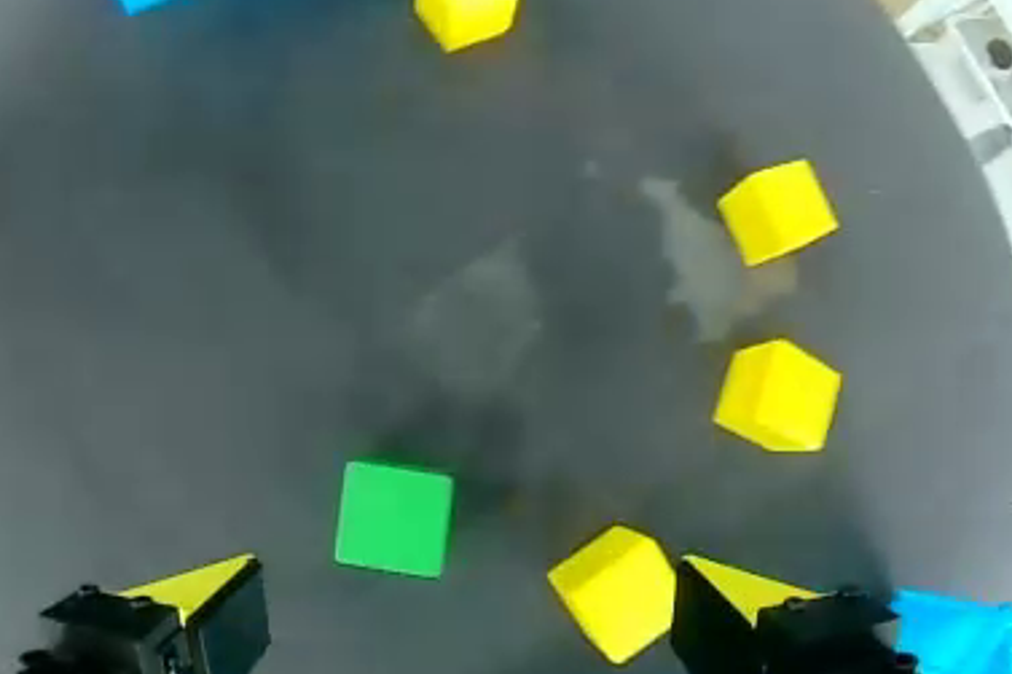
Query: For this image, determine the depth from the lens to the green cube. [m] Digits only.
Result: 0.15
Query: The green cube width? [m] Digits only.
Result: 0.03
